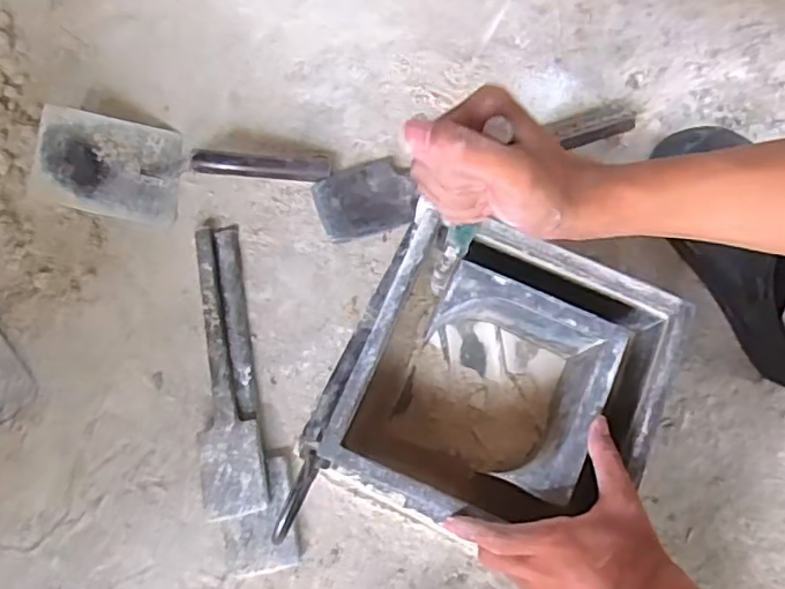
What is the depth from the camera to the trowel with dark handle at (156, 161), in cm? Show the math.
Edges: (40, 119), (329, 174)
Real size parallel to the image plane ≈ 29.9 cm
Size in the image = sqrt((329 - 40)^2 + (174 - 119)^2) = 294 px
Focal length ≈ 650 px
Depth = focal length * real size / size in the image = 650 * 29.9 / 294 = 66.1 cm
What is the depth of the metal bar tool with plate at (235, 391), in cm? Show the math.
Edges: (209, 226), (239, 517)
Real size parallel to the image plane ≈ 27.8 cm
Size in the image = sqrt((239 - 209)^2 + (517 - 226)^2) = 293 px
Depth = focal length * real size / size in the image = 650 * 27.8 / 293 = 61.7 cm
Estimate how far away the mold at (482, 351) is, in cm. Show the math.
Edges: (274, 541), (687, 303)
Real size parallel to the image plane ≈ 40.0 cm
Size in the image = sqrt((687 - 274)^2 + (541 - 303)^2) = 477 px
Depth = focal length * real size / size in the image = 650 * 40.0 / 477 = 54.5 cm
